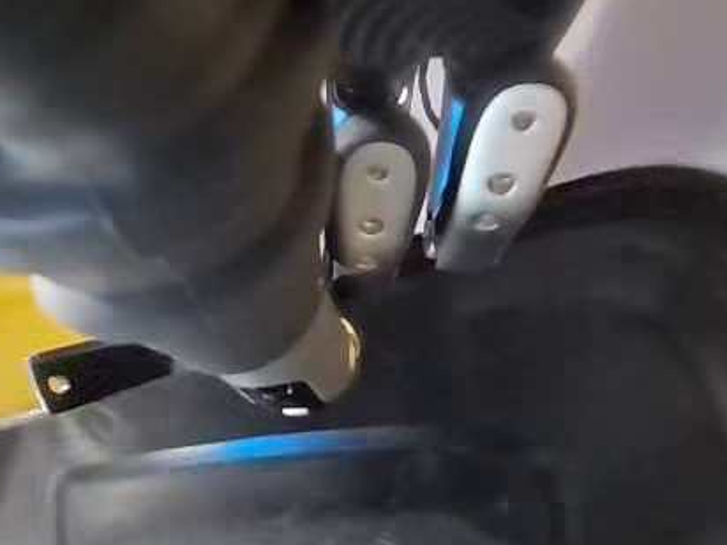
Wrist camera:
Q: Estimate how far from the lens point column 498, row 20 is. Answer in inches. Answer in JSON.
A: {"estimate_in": 3.0}
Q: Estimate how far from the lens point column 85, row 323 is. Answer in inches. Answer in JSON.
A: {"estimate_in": 2.6}
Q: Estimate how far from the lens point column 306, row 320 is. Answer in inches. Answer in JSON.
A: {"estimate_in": 3.4}
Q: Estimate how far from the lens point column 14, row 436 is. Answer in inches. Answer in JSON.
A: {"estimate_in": 6.6}
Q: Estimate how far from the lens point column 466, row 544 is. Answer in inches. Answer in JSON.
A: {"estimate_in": 5.7}
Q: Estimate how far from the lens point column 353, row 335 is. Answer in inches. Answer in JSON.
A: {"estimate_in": 4.6}
